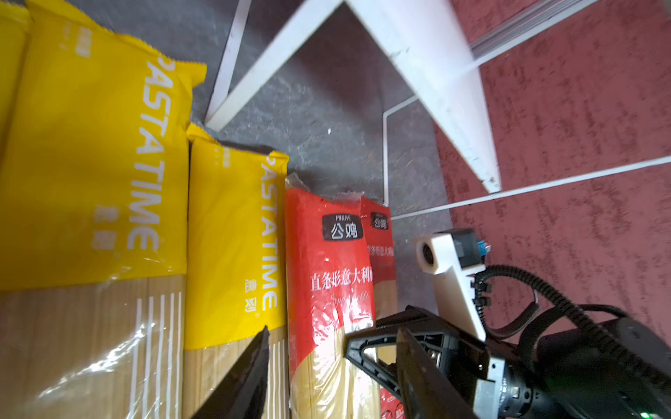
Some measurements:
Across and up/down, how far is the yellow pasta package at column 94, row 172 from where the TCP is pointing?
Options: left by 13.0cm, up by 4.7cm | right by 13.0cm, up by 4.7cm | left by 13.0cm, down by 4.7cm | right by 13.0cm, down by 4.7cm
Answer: left by 13.0cm, up by 4.7cm
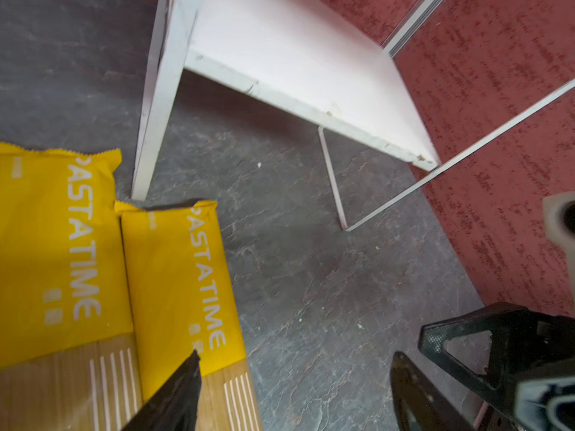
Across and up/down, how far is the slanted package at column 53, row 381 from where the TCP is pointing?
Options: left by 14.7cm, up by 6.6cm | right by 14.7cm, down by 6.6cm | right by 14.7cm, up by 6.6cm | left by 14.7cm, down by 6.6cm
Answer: left by 14.7cm, down by 6.6cm
